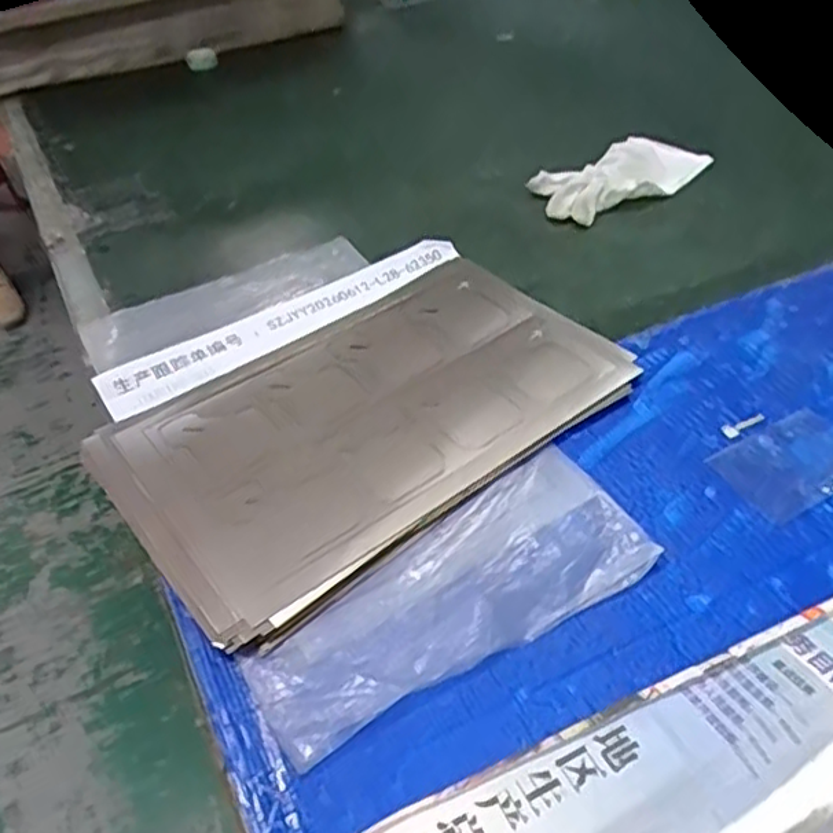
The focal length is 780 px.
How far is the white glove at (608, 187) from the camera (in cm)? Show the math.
Endpoints: (545, 216), (709, 154)
Real size ~ 16.0 cm
Size in pixels = sqrt((709 - 545)**2 + (216 - 154)**2) = 175 px
Distance from the camera = focal length * real size / size in pixels = 780 * 16.0 / 175 = 71.3 cm
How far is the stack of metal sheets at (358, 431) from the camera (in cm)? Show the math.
Endpoints: (156, 569), (543, 303)
Real size ~ 30.0 cm
Size in pixels = sqrt((543 - 156)**2 + (569 - 303)**2) = 470 px
Distance from the camera = focal length * real size / size in pixels = 780 * 30.0 / 470 = 49.8 cm
